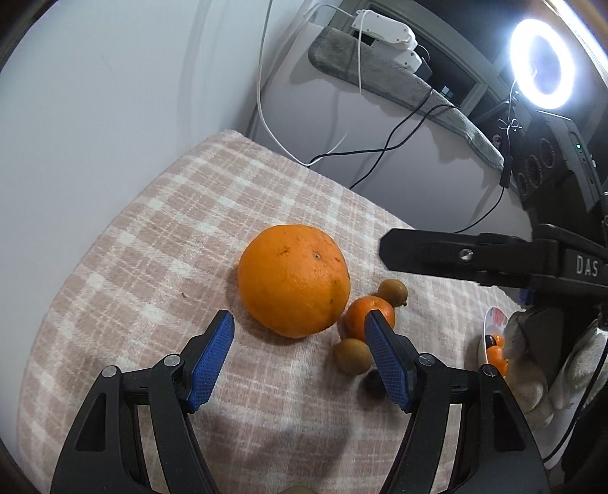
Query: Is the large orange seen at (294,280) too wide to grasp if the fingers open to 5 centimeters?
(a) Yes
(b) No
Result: a
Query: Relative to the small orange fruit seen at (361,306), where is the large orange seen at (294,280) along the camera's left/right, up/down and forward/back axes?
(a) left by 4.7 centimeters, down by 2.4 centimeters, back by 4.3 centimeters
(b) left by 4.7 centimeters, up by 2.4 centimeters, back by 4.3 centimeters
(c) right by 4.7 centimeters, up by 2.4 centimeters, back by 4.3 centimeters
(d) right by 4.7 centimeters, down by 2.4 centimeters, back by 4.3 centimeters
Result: b
